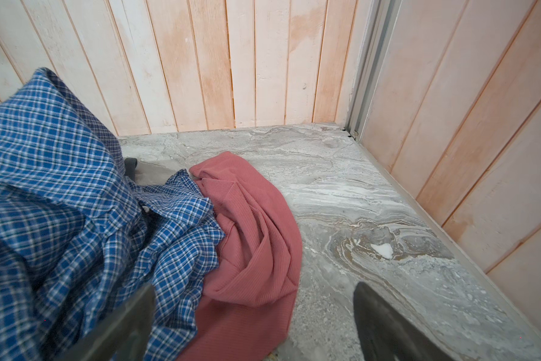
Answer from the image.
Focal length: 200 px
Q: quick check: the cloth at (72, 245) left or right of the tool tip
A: Should be left.
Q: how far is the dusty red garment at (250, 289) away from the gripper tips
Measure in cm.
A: About 7.3 cm.
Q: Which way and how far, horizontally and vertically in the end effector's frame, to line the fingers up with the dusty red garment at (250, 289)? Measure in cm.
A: You'd move 0.1 cm to the left and 5.8 cm down.
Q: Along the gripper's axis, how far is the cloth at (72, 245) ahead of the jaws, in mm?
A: About 40 mm, forward only.
